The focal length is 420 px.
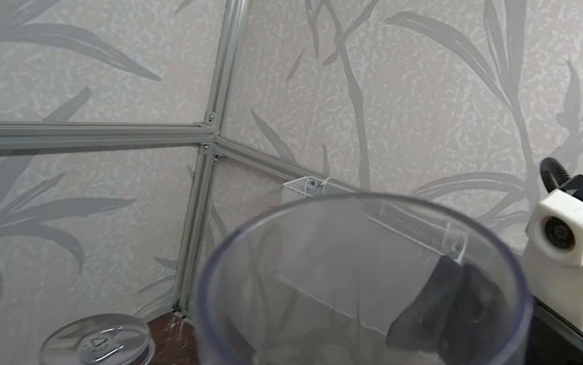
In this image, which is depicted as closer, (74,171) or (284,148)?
(74,171)

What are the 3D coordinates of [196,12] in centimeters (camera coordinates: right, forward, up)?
(-17.7, 85.2, 31.4)

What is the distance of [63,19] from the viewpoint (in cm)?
66.9

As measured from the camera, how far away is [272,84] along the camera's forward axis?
0.903 meters

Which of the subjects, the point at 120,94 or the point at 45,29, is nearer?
the point at 45,29

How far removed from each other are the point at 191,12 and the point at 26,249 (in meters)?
0.471

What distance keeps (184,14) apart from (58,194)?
368 mm

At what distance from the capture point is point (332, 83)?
0.829 meters

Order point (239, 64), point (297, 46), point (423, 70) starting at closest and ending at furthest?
point (423, 70) → point (297, 46) → point (239, 64)

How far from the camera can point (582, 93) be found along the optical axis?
23.26 inches

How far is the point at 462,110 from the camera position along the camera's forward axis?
2.284ft

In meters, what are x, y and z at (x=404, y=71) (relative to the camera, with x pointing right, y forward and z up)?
(0.214, 0.745, 0.194)

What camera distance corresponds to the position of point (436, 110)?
72.2cm

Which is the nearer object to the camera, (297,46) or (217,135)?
(297,46)

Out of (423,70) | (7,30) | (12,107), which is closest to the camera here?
(7,30)

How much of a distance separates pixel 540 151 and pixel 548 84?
0.104 metres

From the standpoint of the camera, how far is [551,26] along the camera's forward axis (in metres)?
0.603

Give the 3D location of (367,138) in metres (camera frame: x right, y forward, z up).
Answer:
(0.153, 0.800, 0.081)

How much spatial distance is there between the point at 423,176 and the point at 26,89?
0.631 meters

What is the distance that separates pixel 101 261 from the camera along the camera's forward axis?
34.43 inches

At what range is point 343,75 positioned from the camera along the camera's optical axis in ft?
2.665

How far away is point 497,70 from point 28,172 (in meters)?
0.756

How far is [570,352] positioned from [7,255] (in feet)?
2.525
